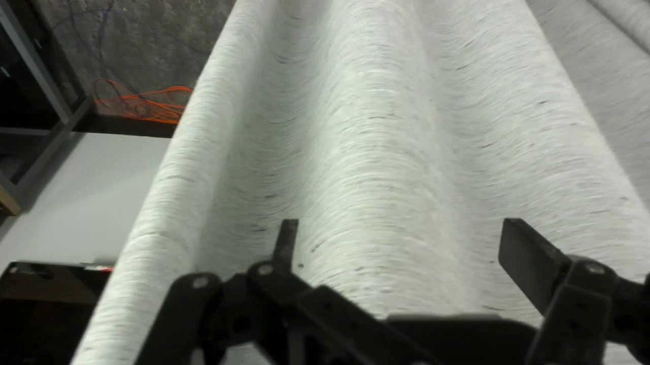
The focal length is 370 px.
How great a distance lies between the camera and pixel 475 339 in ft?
0.290

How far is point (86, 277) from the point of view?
1.558 meters

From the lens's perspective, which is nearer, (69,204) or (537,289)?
(537,289)

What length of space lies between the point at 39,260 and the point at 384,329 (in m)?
1.917

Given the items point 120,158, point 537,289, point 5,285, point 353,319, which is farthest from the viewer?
point 120,158

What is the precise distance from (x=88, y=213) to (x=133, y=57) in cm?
81.7

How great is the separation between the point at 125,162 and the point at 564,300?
225.6 cm

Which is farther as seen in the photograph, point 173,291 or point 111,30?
point 111,30

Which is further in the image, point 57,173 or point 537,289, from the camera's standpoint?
point 57,173

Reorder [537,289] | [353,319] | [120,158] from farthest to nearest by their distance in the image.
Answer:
[120,158]
[537,289]
[353,319]

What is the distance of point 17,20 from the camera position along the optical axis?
1.690 meters

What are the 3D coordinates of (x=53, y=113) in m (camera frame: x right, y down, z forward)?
(-1.491, -0.385, 2.036)

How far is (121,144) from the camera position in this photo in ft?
6.987

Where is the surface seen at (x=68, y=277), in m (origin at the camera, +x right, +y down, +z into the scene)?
(-1.071, 0.389, 1.549)

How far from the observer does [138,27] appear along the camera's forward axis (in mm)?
1780

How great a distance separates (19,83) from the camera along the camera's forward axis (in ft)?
6.196

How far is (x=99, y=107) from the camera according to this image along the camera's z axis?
220.6 cm

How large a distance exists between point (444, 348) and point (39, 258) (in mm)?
1931

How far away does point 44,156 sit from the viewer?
193.0 cm

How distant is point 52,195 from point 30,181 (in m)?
0.140

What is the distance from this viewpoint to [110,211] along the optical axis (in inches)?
69.65

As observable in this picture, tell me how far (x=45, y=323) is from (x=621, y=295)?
1888mm

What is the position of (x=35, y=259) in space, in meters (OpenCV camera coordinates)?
(-1.208, 0.317, 1.549)
